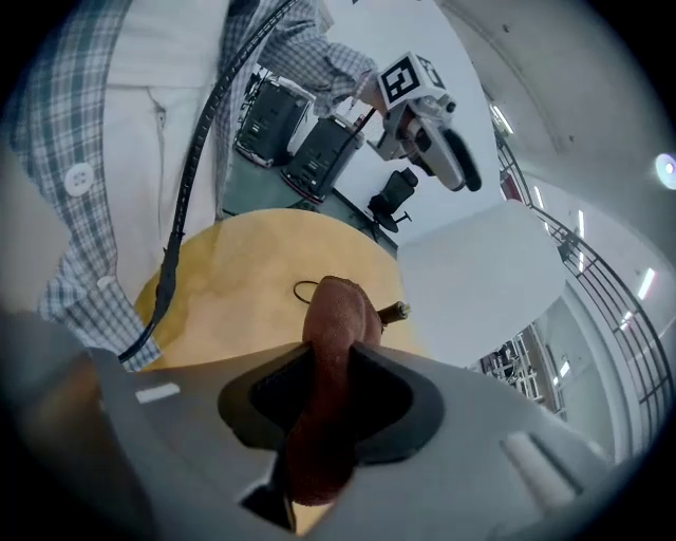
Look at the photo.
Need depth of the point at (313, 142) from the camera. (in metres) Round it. 1.5
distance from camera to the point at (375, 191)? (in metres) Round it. 2.2
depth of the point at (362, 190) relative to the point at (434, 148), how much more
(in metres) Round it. 2.1
